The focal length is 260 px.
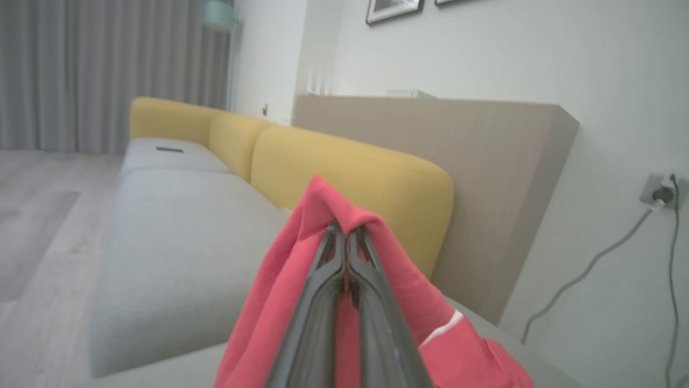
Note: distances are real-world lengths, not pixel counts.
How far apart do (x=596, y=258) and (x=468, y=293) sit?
38.5 centimetres

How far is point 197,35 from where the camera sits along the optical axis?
114.83 inches

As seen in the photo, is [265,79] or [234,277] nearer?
[234,277]

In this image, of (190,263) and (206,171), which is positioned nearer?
(190,263)

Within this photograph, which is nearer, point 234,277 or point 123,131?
point 234,277

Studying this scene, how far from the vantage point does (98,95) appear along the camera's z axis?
8.468 ft

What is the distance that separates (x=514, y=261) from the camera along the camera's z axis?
0.84 m

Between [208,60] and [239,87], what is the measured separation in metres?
0.69

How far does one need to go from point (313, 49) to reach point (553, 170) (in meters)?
1.60

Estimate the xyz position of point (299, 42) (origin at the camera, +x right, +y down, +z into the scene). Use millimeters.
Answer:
(-304, -1084, 1722)

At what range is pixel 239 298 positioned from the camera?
1.849 feet

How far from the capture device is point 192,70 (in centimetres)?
300.2

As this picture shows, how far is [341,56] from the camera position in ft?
5.98

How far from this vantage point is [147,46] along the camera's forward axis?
2690mm

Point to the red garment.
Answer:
(268, 312)

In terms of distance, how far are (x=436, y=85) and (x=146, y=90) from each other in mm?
3137

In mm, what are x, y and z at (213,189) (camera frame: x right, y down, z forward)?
(-554, -67, 1107)

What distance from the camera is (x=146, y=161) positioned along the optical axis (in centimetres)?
138.6
